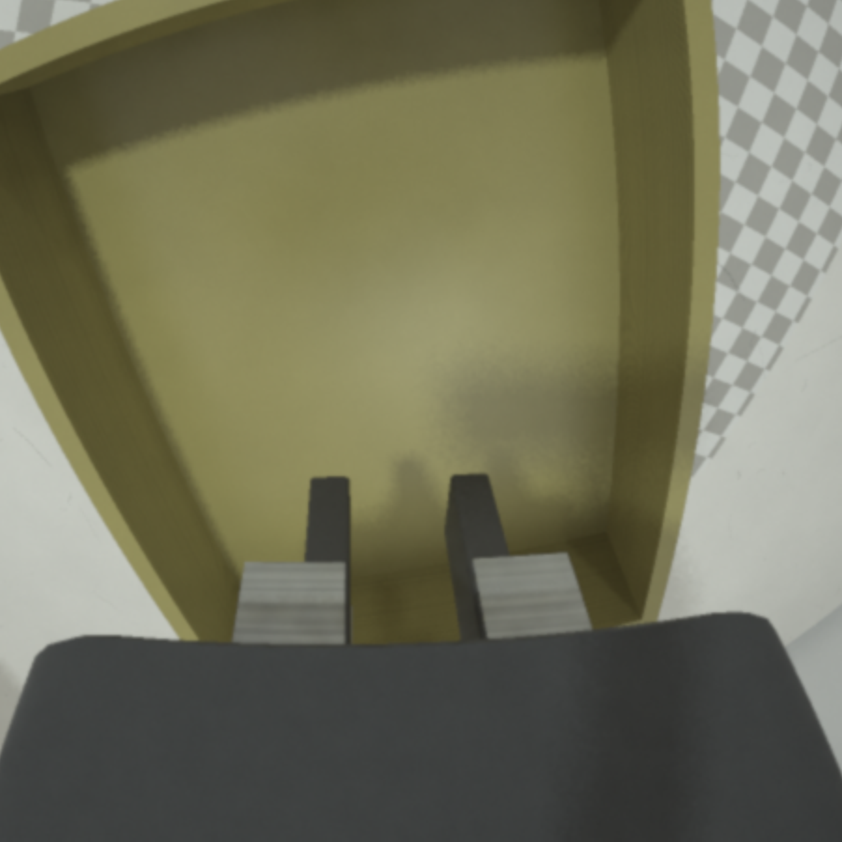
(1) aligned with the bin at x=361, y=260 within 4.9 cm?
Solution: Yes.
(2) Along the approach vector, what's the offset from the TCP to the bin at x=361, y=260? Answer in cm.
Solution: 7.4
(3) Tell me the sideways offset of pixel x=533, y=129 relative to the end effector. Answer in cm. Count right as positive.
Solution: 4.2
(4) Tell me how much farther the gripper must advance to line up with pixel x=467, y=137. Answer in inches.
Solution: 2.9
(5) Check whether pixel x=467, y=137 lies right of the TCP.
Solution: Yes.
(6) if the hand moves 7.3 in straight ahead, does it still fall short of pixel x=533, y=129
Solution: No.
